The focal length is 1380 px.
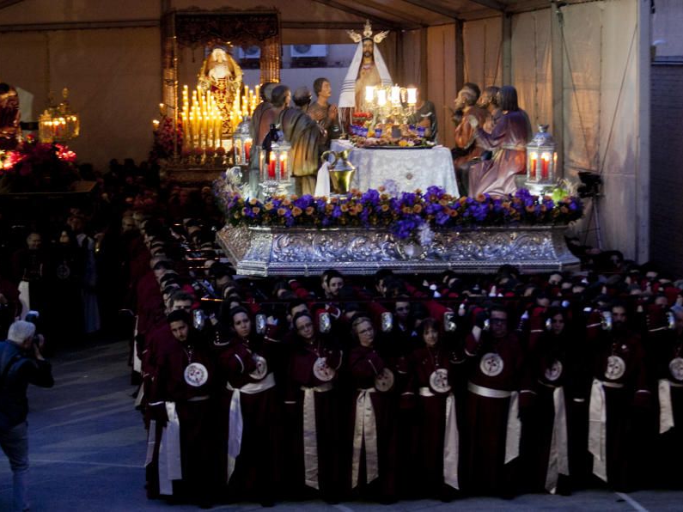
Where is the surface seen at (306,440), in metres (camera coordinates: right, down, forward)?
(-0.27, 1.42, 10.70)

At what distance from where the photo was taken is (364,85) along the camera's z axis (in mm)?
18437

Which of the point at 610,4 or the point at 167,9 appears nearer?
the point at 610,4

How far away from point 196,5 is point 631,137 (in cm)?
1340

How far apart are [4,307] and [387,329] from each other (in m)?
4.69

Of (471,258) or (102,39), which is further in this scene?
(102,39)

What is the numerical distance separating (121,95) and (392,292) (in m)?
17.0

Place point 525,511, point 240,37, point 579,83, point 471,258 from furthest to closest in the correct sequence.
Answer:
point 240,37 > point 579,83 > point 471,258 > point 525,511

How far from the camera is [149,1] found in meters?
27.5

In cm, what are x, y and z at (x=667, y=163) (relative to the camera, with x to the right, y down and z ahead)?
(416, -118, 1770)

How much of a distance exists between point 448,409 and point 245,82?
18.3m

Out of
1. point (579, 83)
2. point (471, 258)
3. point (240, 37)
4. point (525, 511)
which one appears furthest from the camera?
point (240, 37)

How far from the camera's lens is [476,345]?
416 inches

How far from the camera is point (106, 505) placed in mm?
10626

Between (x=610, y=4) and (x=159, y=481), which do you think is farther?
(x=610, y=4)

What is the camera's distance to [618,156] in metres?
16.4

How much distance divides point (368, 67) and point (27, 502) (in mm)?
9628

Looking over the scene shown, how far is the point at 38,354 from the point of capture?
10587 millimetres

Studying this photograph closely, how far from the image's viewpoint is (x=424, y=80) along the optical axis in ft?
90.3

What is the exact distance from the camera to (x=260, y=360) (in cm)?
1053

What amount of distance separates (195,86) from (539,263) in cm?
1434

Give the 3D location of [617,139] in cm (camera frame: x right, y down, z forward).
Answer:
(328, -139, 1648)

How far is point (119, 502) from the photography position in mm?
10711
